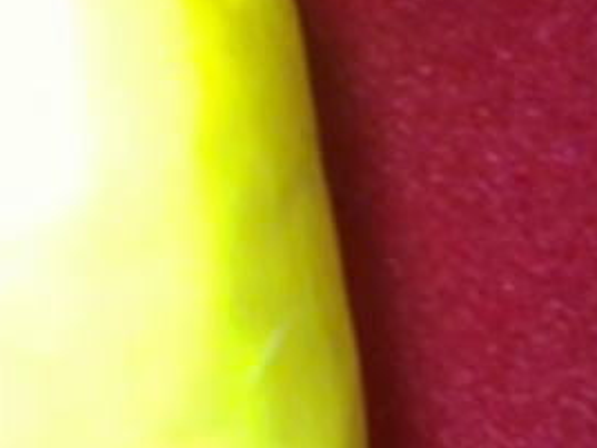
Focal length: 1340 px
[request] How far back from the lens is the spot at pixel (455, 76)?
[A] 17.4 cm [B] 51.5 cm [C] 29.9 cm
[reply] A
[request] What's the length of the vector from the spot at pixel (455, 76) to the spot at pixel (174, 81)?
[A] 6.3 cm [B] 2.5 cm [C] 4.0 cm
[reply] A
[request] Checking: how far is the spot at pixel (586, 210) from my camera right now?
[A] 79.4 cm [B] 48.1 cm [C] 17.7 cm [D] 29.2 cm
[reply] C
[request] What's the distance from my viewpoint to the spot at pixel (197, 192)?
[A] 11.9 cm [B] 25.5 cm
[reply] A
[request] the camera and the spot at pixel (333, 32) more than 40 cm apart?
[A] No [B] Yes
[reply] A
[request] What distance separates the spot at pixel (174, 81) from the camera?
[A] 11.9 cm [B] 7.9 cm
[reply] A
